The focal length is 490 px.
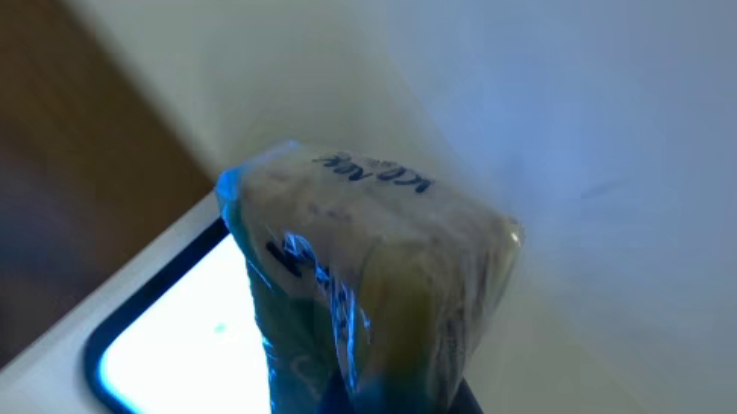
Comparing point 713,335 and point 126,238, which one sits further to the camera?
point 126,238

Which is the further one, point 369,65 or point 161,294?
point 369,65

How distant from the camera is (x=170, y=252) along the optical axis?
157 mm

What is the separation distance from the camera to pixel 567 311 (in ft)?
0.683

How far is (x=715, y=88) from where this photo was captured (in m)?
0.145

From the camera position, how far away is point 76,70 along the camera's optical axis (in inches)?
9.55

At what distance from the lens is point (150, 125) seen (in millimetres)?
258

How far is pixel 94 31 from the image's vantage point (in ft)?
0.835

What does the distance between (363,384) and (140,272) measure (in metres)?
0.114

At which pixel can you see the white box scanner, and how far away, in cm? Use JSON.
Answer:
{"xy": [46, 401], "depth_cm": 13.6}

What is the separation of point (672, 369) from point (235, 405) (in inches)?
6.90

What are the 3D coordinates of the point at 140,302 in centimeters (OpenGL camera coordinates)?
(-7.0, -2.9, -15.0)

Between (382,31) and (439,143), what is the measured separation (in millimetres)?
47

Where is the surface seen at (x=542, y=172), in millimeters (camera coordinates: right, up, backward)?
(65, 13, -183)

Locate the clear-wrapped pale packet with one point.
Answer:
(373, 244)

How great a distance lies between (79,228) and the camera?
8.53 inches

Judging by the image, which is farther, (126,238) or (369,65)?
(126,238)

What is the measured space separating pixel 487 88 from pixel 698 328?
124 millimetres

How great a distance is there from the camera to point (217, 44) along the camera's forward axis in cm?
21.9
